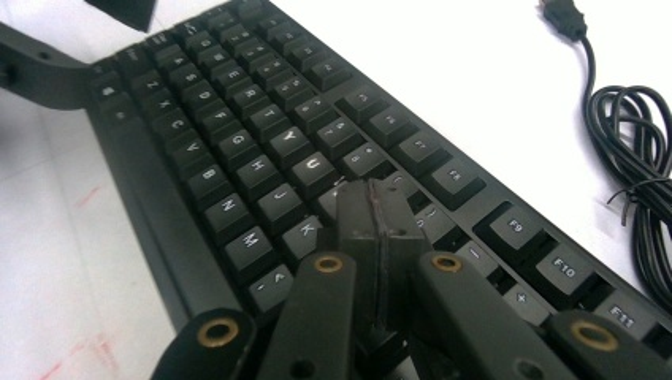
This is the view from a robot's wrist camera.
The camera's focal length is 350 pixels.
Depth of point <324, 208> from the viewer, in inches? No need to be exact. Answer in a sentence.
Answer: Point <324, 208> has a depth from the camera of 5 in.
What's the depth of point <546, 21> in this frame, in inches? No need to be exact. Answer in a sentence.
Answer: The estimated depth of point <546, 21> from the camera is 9 in.
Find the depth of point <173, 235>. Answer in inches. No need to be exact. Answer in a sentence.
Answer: From the viewpoint of this photo, point <173, 235> is 5 in away.
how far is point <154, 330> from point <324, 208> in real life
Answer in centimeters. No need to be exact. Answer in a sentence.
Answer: The straight-line distance between point <324, 208> and point <154, 330> is 8 cm.
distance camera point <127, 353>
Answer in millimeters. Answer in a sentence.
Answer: Relative to the camera, point <127, 353> sits at a depth of 127 mm.
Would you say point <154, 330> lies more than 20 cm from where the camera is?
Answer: Nope.
